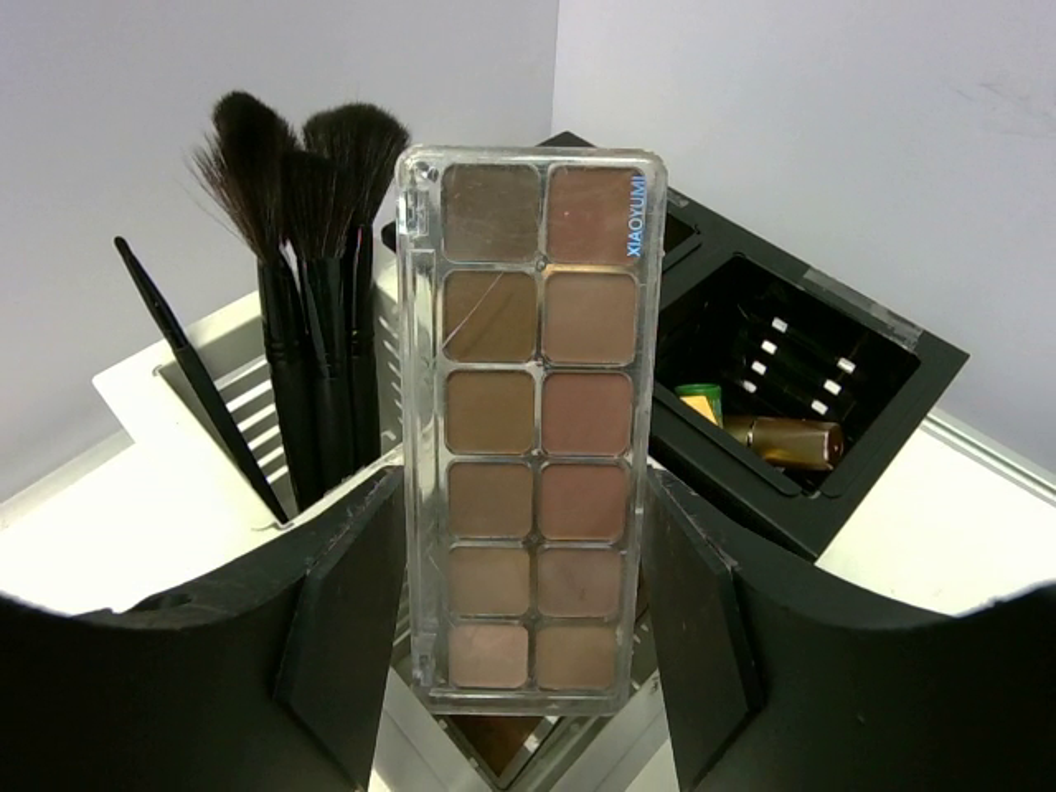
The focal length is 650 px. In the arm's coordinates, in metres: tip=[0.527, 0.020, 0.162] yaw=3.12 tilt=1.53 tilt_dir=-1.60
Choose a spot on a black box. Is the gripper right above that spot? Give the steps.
Black box: at (891, 339)
Spot straight below the gripper: (522, 484)
Gap right in the image ≈ 0.126 m
Gap up in the image ≈ 0.076 m
Image right, in the arm's axes = (cos(yaw), sin(yaw)) = (cos(3.12), sin(3.12)) = (-1.000, 0.022)
Image up, in the arm's axes = (-sin(yaw), cos(yaw)) = (-0.022, -1.000)
Move = gap right × image right + gap up × image up = 0.126 × (-1.000, 0.022) + 0.076 × (-0.022, -1.000) = (-0.128, -0.073) m
New position = tip + move = (0.527, 0.020) + (-0.128, -0.073) = (0.399, -0.053) m
Distance to move = √((-0.128)² + (-0.073)²) = 0.147 m
Lined up (within 0.02 m)? 0.147 ≥ 0.02, so no
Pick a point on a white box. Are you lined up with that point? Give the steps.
White box: at (167, 388)
Spot straight below the gripper: (522, 484)
Gap right in the image ≈ -0.109 m
Gap up in the image ≈ 0.048 m
Image right, in the arm's axes = (cos(yaw), sin(yaw)) = (cos(3.12), sin(3.12)) = (-1.000, 0.022)
Image up, in the arm's axes = (-sin(yaw), cos(yaw)) = (-0.022, -1.000)
Move = gap right × image right + gap up × image up = -0.109 × (-1.000, 0.022) + 0.048 × (-0.022, -1.000) = (0.108, -0.050) m
New position = tip + move = (0.527, 0.020) + (0.108, -0.050) = (0.635, -0.030) m
Distance to move = √(0.108² + (-0.050)²) = 0.119 m
Lined up (within 0.02 m)? 0.119 ≥ 0.02, so no
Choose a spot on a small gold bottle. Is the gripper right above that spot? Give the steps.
Small gold bottle: at (791, 439)
Spot straight below the gripper: (522, 484)
Gap right in the image ≈ 0.108 m
Gap up in the image ≈ 0.069 m
Image right, in the arm's axes = (cos(yaw), sin(yaw)) = (cos(3.12), sin(3.12)) = (-1.000, 0.022)
Image up, in the arm's axes = (-sin(yaw), cos(yaw)) = (-0.022, -1.000)
Move = gap right × image right + gap up × image up = 0.108 × (-1.000, 0.022) + 0.069 × (-0.022, -1.000) = (-0.110, -0.067) m
New position = tip + move = (0.527, 0.020) + (-0.110, -0.067) = (0.417, -0.047) m
Distance to move = √((-0.110)² + (-0.067)²) = 0.129 m
Lined up (within 0.02 m)? 0.129 ≥ 0.02, so no
